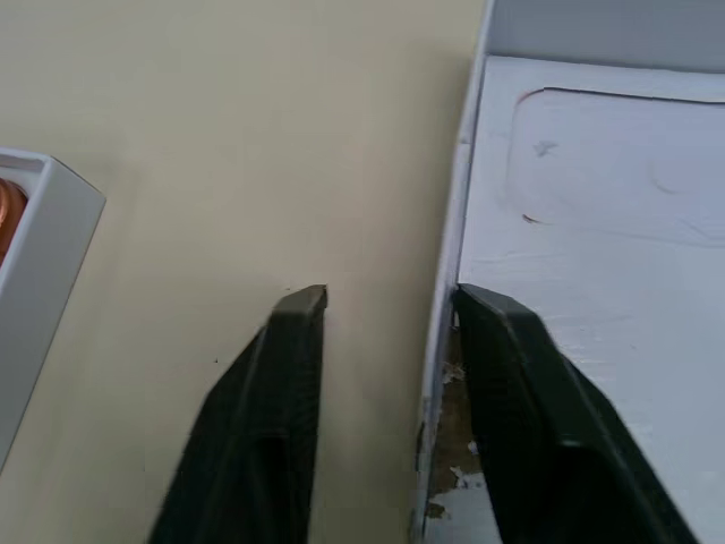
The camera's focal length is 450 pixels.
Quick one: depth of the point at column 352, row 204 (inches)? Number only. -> 4.9
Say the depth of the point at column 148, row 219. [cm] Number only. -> 13.1
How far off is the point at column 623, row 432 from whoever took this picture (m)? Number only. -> 0.062
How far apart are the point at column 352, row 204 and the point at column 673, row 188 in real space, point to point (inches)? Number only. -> 3.5
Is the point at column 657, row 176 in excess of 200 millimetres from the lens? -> Nope
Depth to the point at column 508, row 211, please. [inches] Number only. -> 4.5
